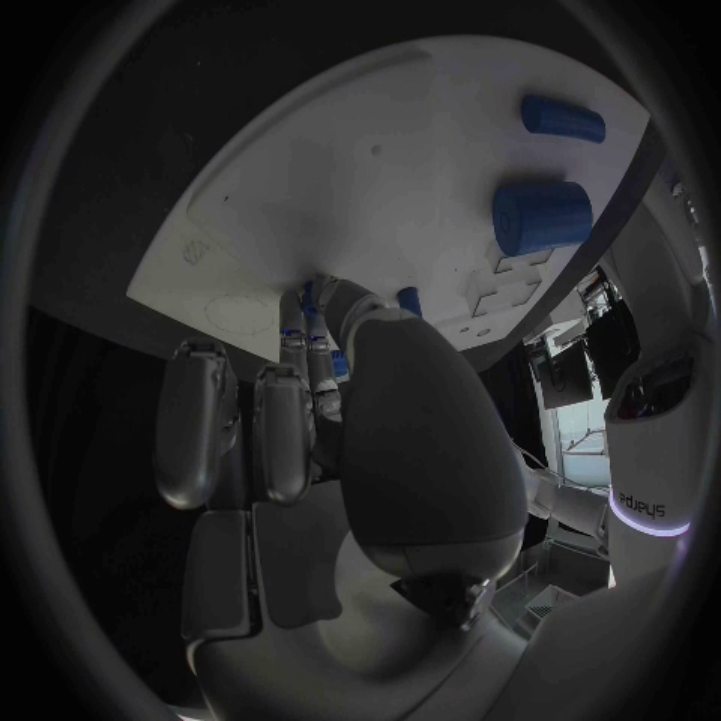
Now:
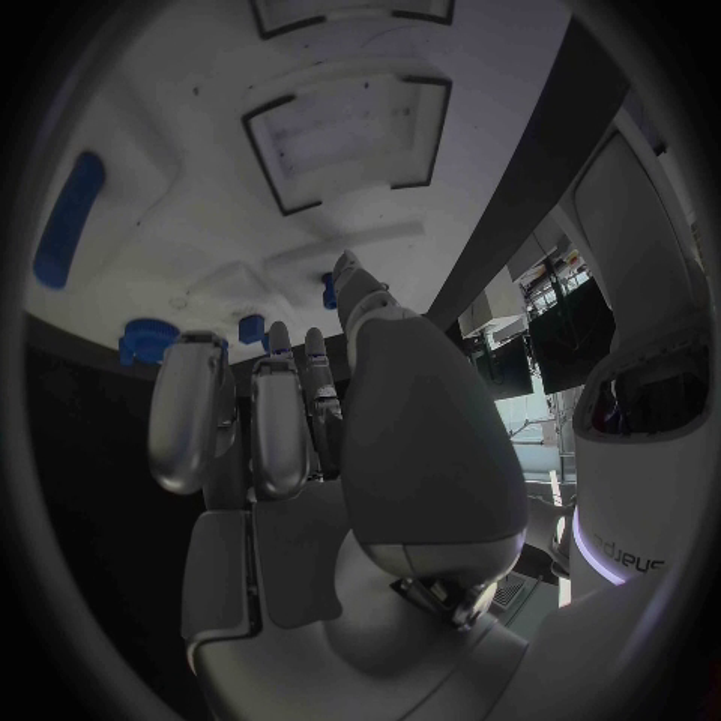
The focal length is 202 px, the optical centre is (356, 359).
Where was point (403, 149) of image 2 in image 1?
[519, 295]
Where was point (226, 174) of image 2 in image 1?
[447, 294]
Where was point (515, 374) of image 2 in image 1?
[575, 380]
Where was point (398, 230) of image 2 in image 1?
[504, 307]
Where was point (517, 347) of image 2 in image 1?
[577, 352]
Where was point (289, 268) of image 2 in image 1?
[449, 326]
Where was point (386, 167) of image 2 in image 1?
[512, 300]
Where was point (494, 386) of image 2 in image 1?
[556, 393]
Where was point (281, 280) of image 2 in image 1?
[441, 331]
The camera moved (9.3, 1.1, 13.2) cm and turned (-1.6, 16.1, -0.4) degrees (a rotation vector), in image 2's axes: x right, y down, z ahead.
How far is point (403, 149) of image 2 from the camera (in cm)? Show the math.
In image 1: (519, 295)
Lens distortion: too large to triangulate
Estimated depth ≈ 6.1 cm
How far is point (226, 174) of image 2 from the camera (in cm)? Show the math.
In image 1: (447, 294)
Lens distortion: too large to triangulate
Estimated depth ≈ 6.5 cm
